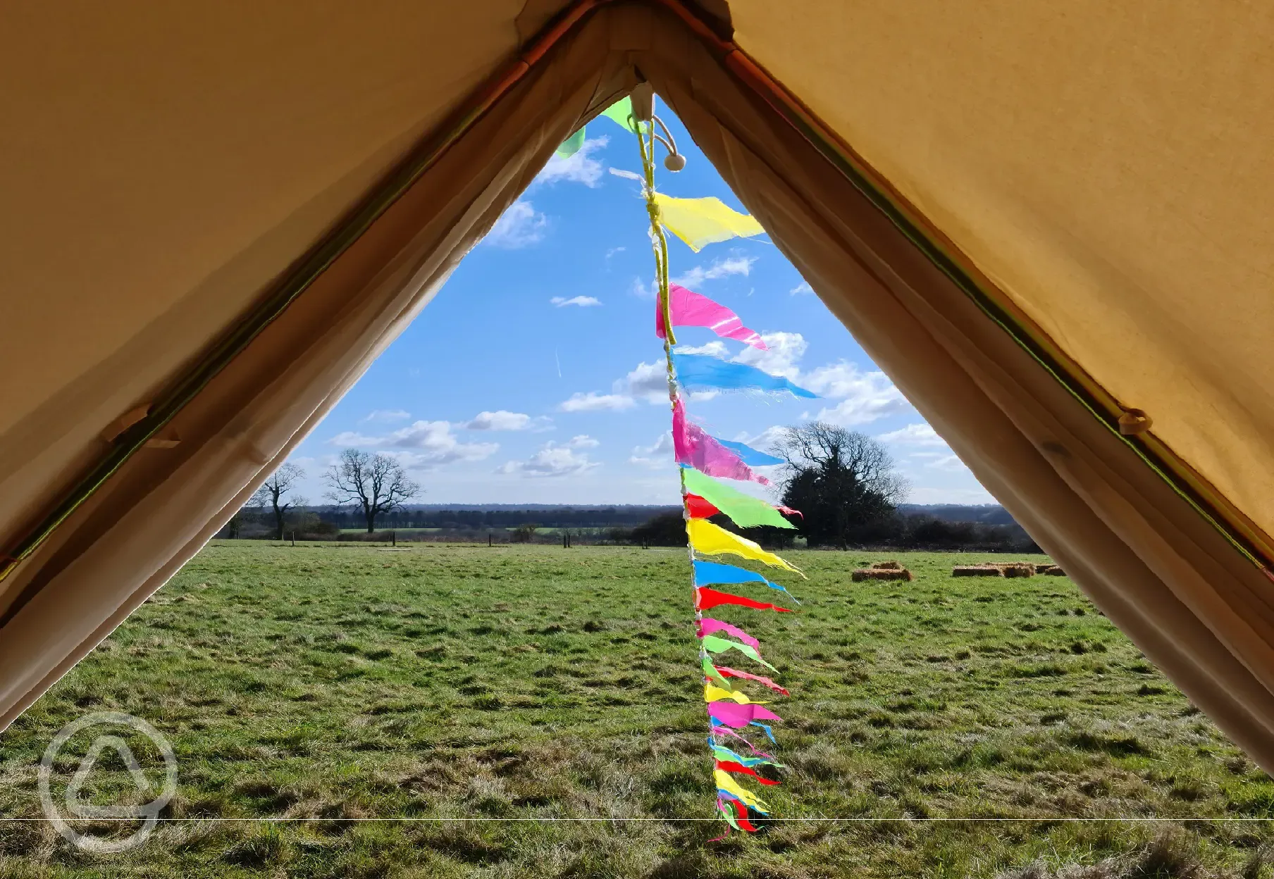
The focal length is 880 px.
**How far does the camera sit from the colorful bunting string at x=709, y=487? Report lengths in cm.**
304.9 cm

